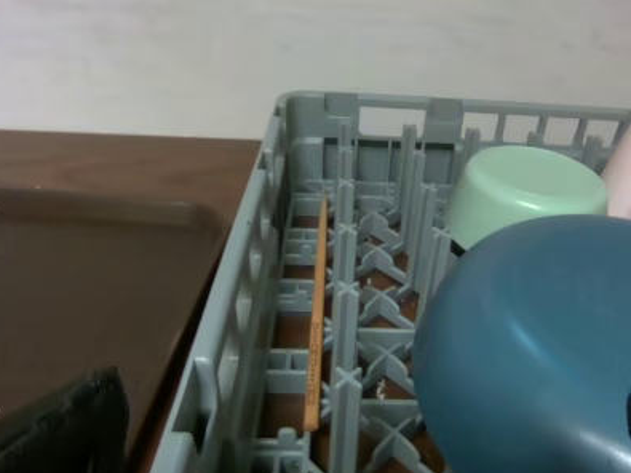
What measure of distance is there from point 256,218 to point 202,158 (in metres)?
0.301

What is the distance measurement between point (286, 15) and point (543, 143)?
29.8cm

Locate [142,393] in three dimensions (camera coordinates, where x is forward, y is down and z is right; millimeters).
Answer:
(299, 86, -94)

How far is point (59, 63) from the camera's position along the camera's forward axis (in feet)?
1.937

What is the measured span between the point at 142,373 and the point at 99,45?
16.13 inches

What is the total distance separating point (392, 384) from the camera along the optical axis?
301 mm

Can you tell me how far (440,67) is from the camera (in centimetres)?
56.9

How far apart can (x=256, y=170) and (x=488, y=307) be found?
0.172 m

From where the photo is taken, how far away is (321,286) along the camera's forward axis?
0.352 m

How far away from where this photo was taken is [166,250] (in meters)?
0.418

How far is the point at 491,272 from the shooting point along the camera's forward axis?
20.6 cm

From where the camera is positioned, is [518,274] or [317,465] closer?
[518,274]

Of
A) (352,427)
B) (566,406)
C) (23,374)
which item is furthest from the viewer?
(23,374)

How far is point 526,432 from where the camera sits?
0.516ft

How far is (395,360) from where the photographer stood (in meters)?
0.305

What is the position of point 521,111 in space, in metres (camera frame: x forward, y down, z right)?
(0.457, -0.116, 0.191)

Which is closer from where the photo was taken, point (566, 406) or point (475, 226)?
point (566, 406)

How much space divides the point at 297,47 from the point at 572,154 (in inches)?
12.18

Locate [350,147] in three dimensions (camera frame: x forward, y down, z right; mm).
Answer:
(474, -82, 34)

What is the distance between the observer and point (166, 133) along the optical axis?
0.631 m

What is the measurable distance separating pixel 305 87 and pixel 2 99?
0.343m

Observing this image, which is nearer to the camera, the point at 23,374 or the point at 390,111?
the point at 23,374

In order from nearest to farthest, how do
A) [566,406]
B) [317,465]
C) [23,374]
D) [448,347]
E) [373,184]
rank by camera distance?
[566,406], [448,347], [317,465], [23,374], [373,184]
